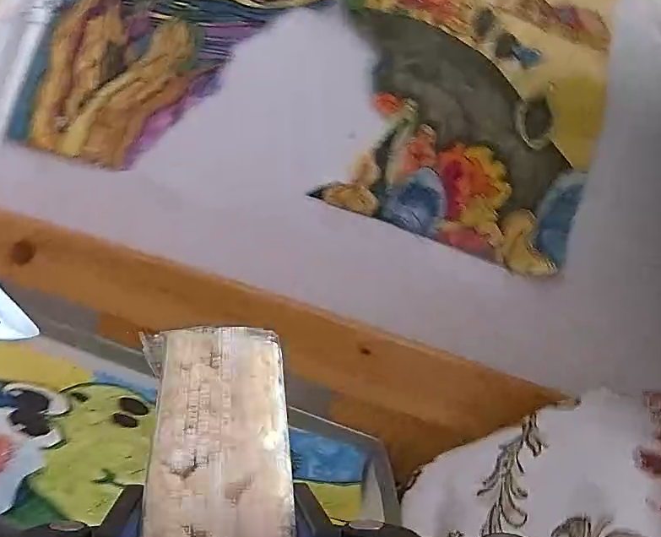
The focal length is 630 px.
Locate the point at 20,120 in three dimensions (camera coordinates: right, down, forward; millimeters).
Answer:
(-287, -149, 536)

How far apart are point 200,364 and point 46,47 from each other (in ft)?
1.67

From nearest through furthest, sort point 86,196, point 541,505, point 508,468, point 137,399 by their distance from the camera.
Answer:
point 541,505
point 508,468
point 137,399
point 86,196

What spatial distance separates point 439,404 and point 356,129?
0.25 metres

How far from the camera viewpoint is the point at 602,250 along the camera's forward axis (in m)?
0.57

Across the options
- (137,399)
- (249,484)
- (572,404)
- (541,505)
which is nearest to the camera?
(249,484)

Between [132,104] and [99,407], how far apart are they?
28.0 centimetres

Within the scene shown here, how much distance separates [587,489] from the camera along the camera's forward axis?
0.33m

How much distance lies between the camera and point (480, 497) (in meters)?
0.36

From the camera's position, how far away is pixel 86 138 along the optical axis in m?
0.54

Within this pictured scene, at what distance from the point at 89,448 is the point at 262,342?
26.1 cm

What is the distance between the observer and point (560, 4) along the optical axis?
22.35 inches

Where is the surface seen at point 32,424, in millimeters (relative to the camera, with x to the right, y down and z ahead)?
(-194, 101, 371)

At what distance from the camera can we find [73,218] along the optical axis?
0.54m

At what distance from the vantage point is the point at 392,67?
0.56m

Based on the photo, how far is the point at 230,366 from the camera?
159 mm

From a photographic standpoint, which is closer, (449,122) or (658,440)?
(658,440)

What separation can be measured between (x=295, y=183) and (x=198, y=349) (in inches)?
15.84

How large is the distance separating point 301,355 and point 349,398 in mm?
51

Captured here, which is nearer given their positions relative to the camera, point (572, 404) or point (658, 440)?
point (658, 440)

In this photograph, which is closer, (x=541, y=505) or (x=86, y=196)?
(x=541, y=505)

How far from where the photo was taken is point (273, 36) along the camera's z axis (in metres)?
0.55

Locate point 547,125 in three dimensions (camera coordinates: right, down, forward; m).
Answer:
(0.208, -0.138, 0.564)
